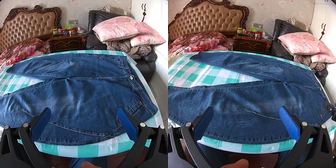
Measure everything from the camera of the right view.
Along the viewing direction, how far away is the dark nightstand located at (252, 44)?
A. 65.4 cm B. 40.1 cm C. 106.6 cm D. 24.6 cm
C
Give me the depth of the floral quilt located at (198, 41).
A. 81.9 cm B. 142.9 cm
A
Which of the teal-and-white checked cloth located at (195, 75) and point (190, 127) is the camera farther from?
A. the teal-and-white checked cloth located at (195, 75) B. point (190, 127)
A
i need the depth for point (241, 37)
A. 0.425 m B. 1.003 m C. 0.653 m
B
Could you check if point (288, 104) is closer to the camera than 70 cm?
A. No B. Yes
B
